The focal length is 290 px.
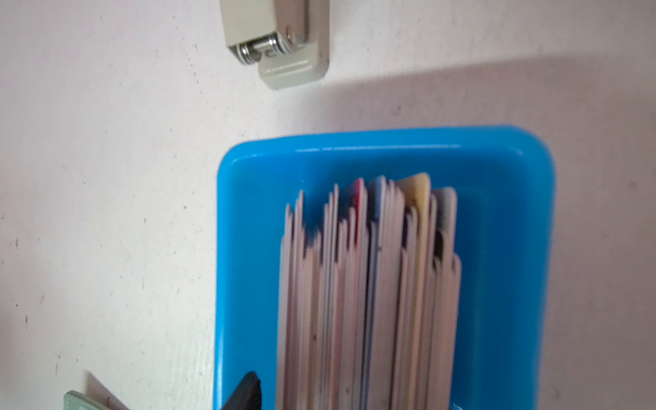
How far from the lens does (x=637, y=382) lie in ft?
0.274

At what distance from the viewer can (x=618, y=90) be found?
89 millimetres

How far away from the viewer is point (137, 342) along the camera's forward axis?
0.180m

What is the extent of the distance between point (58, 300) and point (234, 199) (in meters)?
0.226

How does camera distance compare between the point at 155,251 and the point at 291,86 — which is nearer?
the point at 291,86

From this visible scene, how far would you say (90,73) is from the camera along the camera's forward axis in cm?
20.7

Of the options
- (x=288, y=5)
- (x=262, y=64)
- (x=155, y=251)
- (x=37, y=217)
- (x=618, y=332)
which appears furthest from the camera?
(x=37, y=217)

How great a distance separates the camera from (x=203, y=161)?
159 mm

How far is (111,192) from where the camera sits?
0.195 meters

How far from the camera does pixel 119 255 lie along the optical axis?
0.622 ft

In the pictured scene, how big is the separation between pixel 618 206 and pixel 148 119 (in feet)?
0.728

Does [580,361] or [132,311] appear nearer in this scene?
[580,361]

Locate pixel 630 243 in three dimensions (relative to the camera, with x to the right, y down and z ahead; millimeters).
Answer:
(89, 11, 86)

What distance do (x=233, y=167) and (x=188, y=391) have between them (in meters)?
0.137

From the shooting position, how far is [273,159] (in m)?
0.095

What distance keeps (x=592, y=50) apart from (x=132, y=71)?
8.94 inches

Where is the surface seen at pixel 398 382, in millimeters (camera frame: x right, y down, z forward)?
(15, 36, 60)
